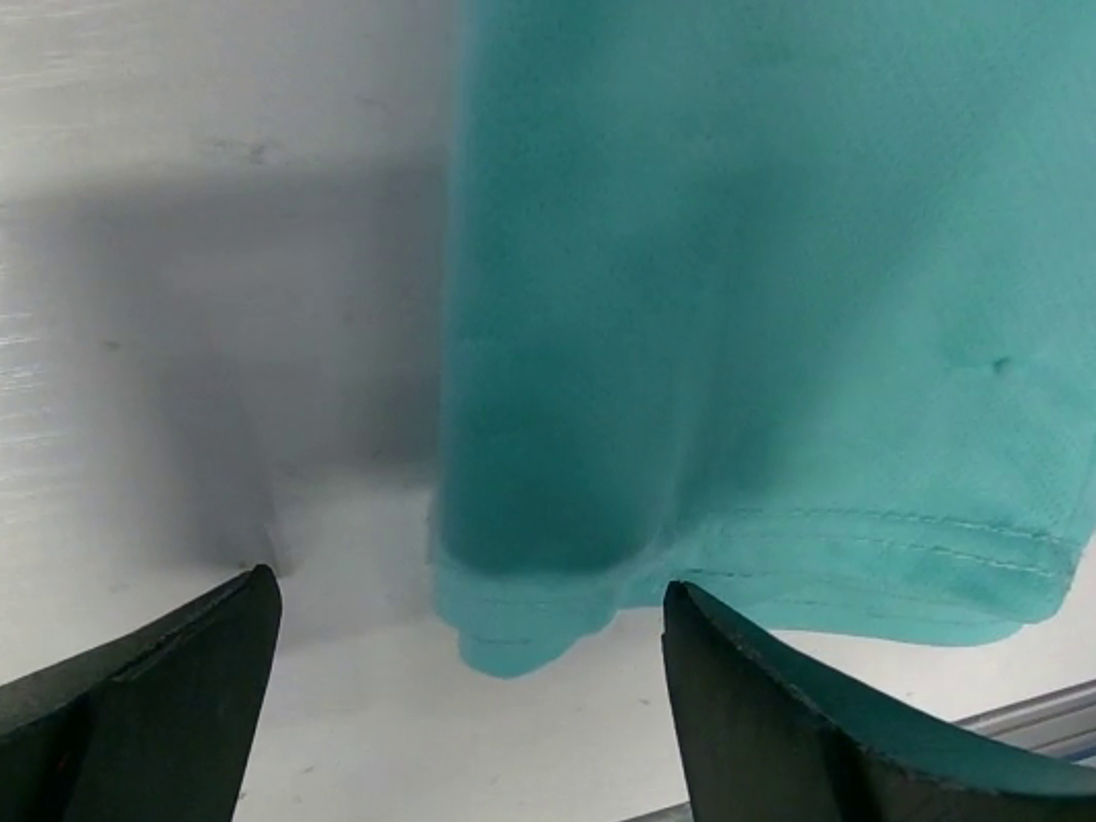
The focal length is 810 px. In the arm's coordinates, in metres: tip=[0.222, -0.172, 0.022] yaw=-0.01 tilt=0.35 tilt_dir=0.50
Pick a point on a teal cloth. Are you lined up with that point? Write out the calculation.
Teal cloth: at (802, 345)
Spot straight below the gripper: (467, 595)
Offset right in the image ≈ 0.060 m
Offset up in the image ≈ 0.043 m
Image right, in the arm's axes = (cos(yaw), sin(yaw)) = (cos(-0.01), sin(-0.01)) = (1.000, -0.010)
Image up, in the arm's axes = (-sin(yaw), cos(yaw)) = (0.010, 1.000)
Move = offset right * image right + offset up * image up = 0.060 * (1.000, -0.010) + 0.043 * (0.010, 1.000) = (0.060, 0.042) m
New position = tip + move = (0.222, -0.172) + (0.060, 0.042) = (0.282, -0.130) m
Length of the move = sqrt(0.060^2 + 0.042^2) = 0.073 m
Lined up (within 0.02 m)? 0.073 >= 0.02, so no
